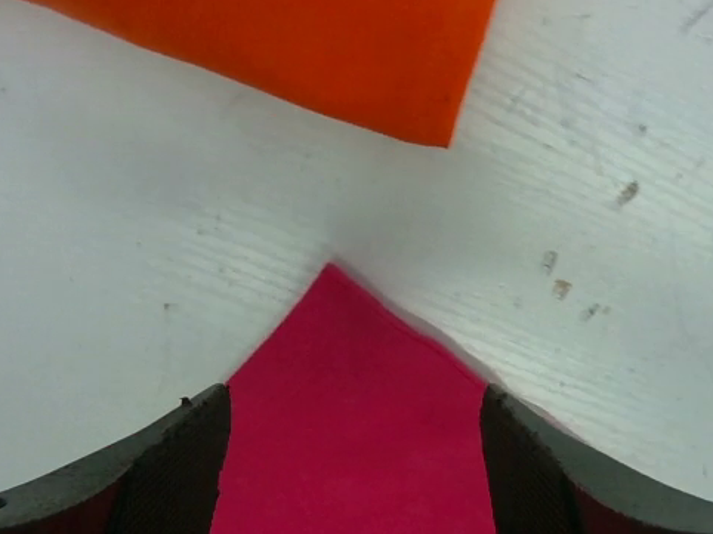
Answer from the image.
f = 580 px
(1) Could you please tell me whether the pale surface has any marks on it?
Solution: Yes, there are some small brownish marks on it.
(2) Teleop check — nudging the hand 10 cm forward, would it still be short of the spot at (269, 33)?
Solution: Nope
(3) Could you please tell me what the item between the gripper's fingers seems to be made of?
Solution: It seems to be made of fabric.
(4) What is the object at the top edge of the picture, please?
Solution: An orange piece of cloth
